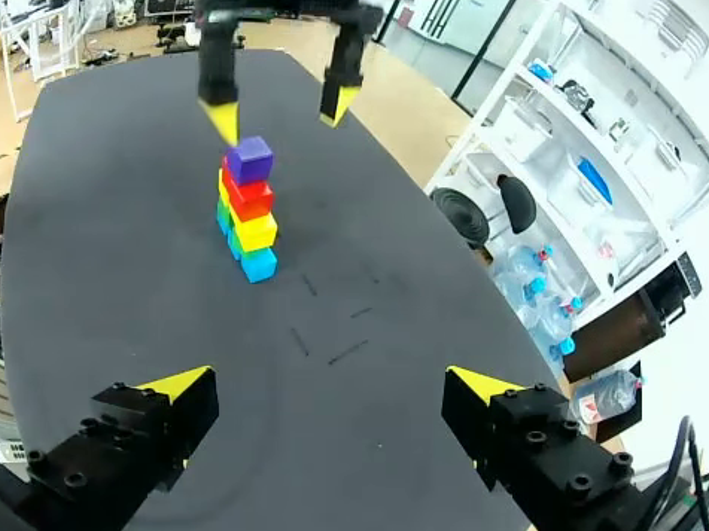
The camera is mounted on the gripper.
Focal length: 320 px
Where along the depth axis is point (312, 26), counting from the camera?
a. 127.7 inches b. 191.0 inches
a.
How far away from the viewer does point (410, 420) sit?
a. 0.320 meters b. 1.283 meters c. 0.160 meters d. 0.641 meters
a.
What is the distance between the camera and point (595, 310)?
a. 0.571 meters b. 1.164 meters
b.
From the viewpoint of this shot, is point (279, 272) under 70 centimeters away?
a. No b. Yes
b.
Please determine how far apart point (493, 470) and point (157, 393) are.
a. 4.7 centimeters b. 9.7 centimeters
b.
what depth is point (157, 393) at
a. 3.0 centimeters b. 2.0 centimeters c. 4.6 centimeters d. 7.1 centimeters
d.
